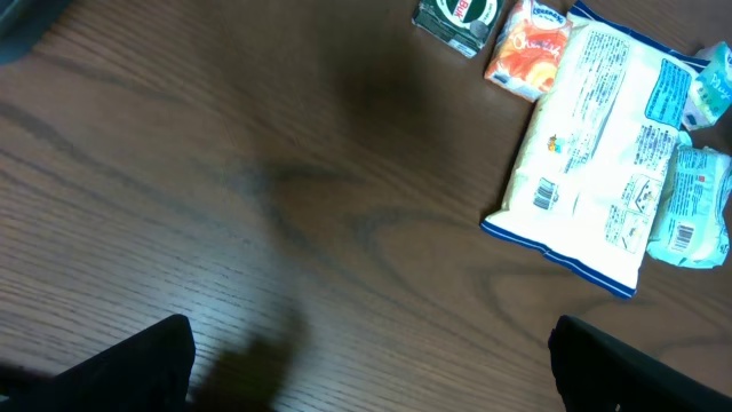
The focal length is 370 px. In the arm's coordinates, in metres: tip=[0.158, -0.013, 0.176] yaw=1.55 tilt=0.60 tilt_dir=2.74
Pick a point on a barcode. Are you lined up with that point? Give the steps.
Barcode: pixel (544, 192)
Spot straight below the gripper: (304, 274)
Gap right in the image ≈ 0.186 m
Gap up in the image ≈ 0.065 m
Image right, in the arm's axes = (cos(yaw), sin(yaw)) = (cos(1.55), sin(1.55)) = (0.021, 1.000)
Image up, in the arm's axes = (-sin(yaw), cos(yaw)) = (-1.000, 0.021)
Move = gap right × image right + gap up × image up = 0.186 × (0.021, 1.000) + 0.065 × (-1.000, 0.021) = (-0.061, 0.187) m
New position = tip + move = (0.158, -0.013) + (-0.061, 0.187) = (0.097, 0.174) m
Distance to move = √((-0.061)² + 0.187²) = 0.197 m
Lined up (within 0.02 m)? 0.197 ≥ 0.02, so no
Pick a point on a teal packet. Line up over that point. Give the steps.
Teal packet: pixel (690, 236)
Spot straight below the gripper: (304, 274)
Gap right in the image ≈ 0.314 m
Gap up in the image ≈ 0.033 m
Image right, in the arm's axes = (cos(yaw), sin(yaw)) = (cos(1.55), sin(1.55)) = (0.021, 1.000)
Image up, in the arm's axes = (-sin(yaw), cos(yaw)) = (-1.000, 0.021)
Move = gap right × image right + gap up × image up = 0.314 × (0.021, 1.000) + 0.033 × (-1.000, 0.021) = (-0.026, 0.315) m
New position = tip + move = (0.158, -0.013) + (-0.026, 0.315) = (0.132, 0.302) m
Distance to move = √((-0.026)² + 0.315²) = 0.316 m
Lined up before the move (within 0.02 m)? 0.316 ≥ 0.02, so no
